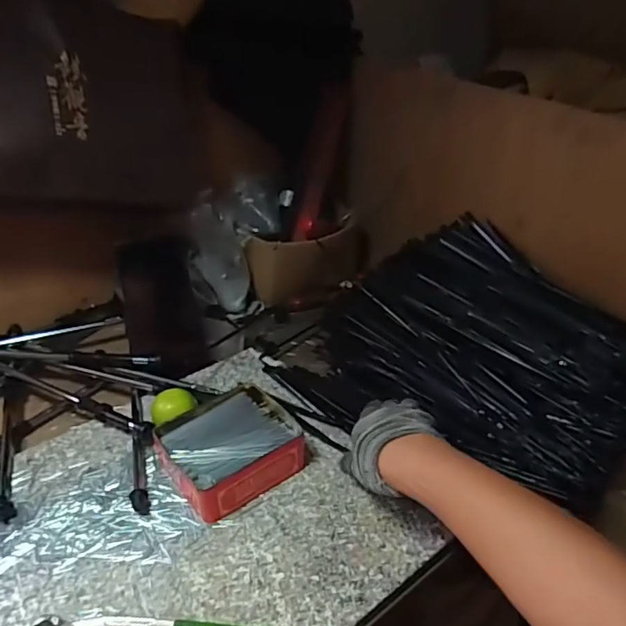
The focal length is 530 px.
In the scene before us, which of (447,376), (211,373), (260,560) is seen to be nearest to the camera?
(260,560)

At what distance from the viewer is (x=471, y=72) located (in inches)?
49.80

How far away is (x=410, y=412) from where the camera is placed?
1.558 ft

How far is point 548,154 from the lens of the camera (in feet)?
2.094

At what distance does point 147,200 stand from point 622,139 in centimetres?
54.0

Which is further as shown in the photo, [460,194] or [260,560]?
[460,194]

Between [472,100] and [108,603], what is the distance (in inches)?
26.92

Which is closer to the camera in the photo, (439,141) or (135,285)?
(135,285)

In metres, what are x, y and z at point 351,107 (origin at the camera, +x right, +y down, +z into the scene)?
(0.060, -0.307, 0.888)

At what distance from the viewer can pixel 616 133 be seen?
0.575m

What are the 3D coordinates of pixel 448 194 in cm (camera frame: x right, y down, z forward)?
(18.9, -15.5, 77.5)

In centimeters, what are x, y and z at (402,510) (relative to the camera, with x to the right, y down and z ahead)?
(8.7, 19.2, 48.4)

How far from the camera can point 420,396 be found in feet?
1.930

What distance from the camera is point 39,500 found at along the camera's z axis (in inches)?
19.12

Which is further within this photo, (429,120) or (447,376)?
(429,120)

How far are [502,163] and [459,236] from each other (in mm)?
99

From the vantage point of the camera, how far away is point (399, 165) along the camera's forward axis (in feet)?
2.720

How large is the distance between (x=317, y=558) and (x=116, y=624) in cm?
16.9

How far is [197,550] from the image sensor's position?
0.444 m

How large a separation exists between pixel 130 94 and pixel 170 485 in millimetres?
473

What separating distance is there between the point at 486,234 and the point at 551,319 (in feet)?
0.549

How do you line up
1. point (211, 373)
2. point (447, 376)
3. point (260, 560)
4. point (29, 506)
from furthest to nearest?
1. point (211, 373)
2. point (447, 376)
3. point (29, 506)
4. point (260, 560)

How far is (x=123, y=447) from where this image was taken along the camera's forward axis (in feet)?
1.794
